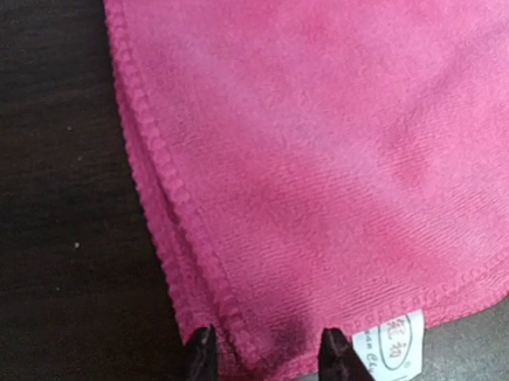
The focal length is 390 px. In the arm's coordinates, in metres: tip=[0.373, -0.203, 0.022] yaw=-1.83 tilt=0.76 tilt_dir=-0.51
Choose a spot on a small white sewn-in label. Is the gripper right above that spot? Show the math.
Small white sewn-in label: pixel (390, 350)
Where the gripper would land: (262, 342)
Error right in the image ≈ 0.043 m
Error up in the image ≈ -0.007 m
Image right, in the arm's axes = (cos(yaw), sin(yaw)) = (cos(-1.83), sin(-1.83)) = (-0.256, -0.967)
Image up, in the arm's axes = (-sin(yaw), cos(yaw)) = (0.967, -0.256)
Move = error right × image right + error up × image up = 0.043 × (-0.256, -0.967) + (-0.007) × (0.967, -0.256) = (-0.018, -0.040) m
Goal = tip + move = (0.373, -0.203) + (-0.018, -0.040) = (0.355, -0.243) m
Length of the move = √((-0.018)² + (-0.040)²) = 0.044 m
Lined up (within 0.02 m)? 0.044 ≥ 0.02, so no
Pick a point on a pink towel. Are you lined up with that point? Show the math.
Pink towel: pixel (375, 133)
Where the gripper would land: (262, 342)
Error right in the image ≈ 0.036 m
Error up in the image ≈ 0.062 m
Image right, in the arm's axes = (cos(yaw), sin(yaw)) = (cos(-1.83), sin(-1.83)) = (-0.256, -0.967)
Image up, in the arm's axes = (-sin(yaw), cos(yaw)) = (0.967, -0.256)
Move = error right × image right + error up × image up = 0.036 × (-0.256, -0.967) + 0.062 × (0.967, -0.256) = (0.051, -0.051) m
Goal = tip + move = (0.373, -0.203) + (0.051, -0.051) = (0.424, -0.254) m
Length of the move = √(0.051² + (-0.051)²) = 0.072 m
Lined up (within 0.02 m)? 0.072 ≥ 0.02, so no
